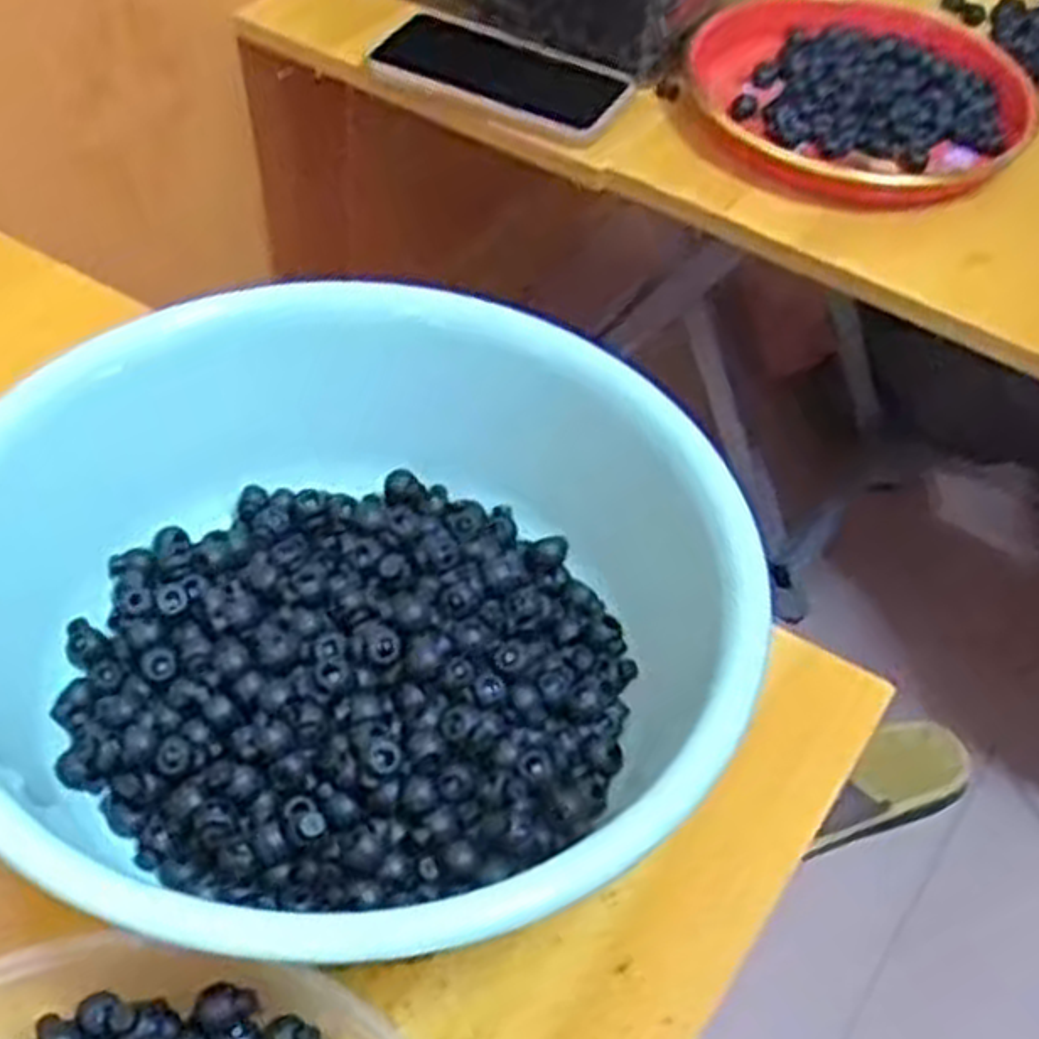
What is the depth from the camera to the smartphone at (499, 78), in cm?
81.7
